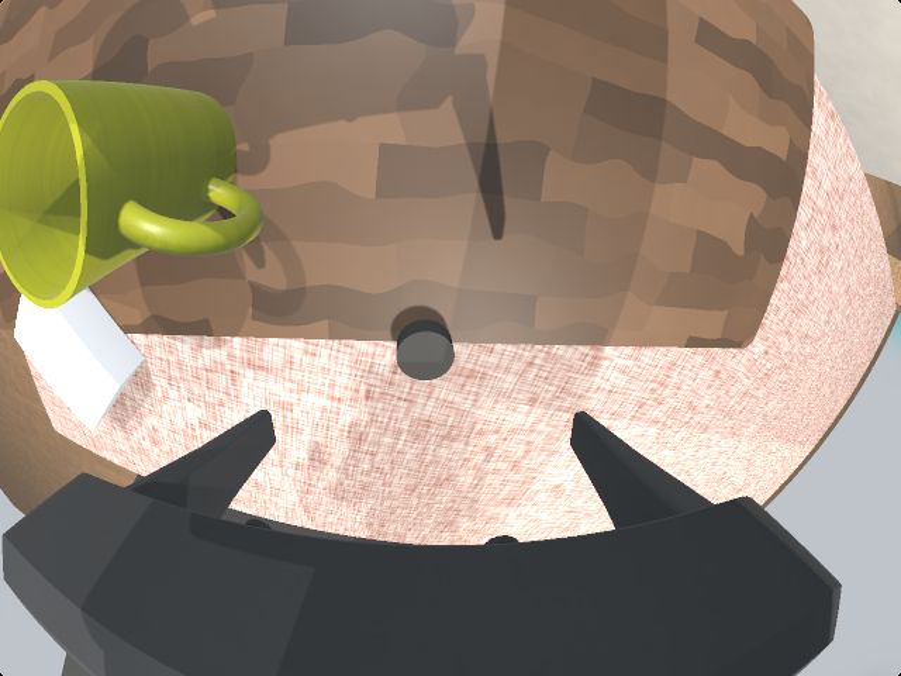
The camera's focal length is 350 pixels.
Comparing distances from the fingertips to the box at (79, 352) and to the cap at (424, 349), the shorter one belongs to the cap.
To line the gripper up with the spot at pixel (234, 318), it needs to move 10.4 cm left.
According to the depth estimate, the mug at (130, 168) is 5.9 cm from the camera.
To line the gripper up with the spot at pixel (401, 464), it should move 2.2 cm left and 7.9 cm down.
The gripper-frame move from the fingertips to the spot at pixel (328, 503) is 8.7 cm left, 12.9 cm down and 11.1 cm forward.
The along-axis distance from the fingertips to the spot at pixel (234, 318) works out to 5.7 cm.
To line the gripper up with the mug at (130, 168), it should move 7.8 cm left and 9.0 cm up.
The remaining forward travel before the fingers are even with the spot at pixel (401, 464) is 10.1 cm.
